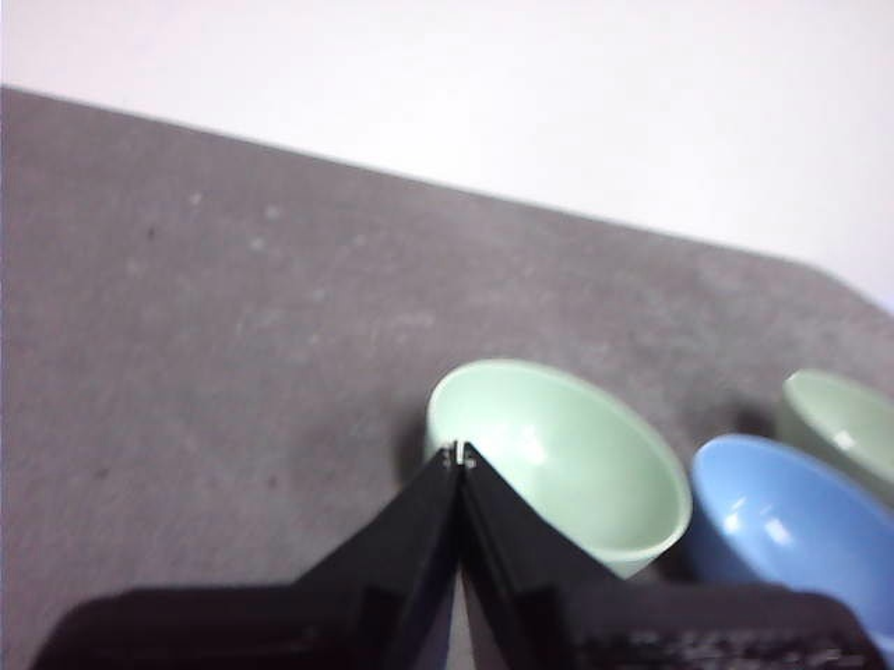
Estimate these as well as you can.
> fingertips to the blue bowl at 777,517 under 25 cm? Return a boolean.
False
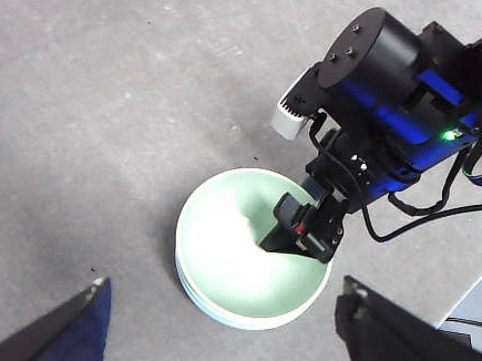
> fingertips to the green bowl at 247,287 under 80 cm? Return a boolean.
True
